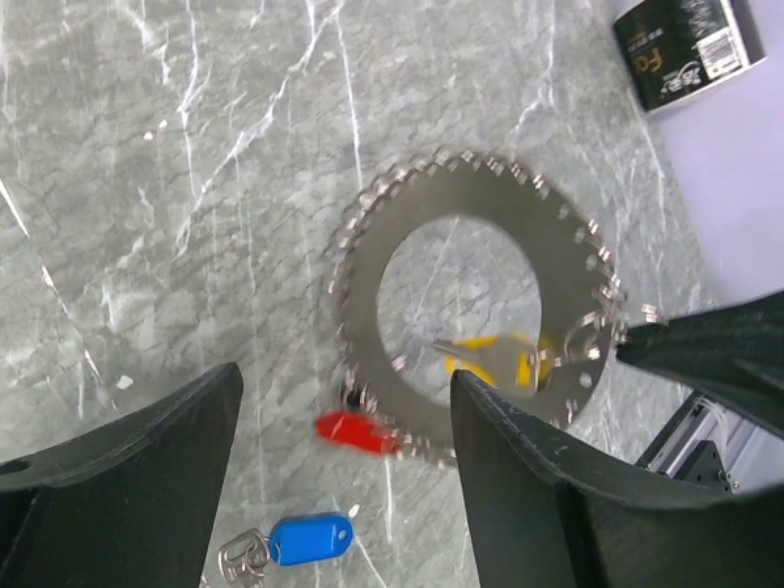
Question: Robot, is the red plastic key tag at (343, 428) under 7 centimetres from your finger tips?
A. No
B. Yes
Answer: A

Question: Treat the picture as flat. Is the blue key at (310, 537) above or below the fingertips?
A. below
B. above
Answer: A

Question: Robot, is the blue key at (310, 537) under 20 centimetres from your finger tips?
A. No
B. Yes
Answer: B

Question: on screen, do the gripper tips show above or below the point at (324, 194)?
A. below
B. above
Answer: A

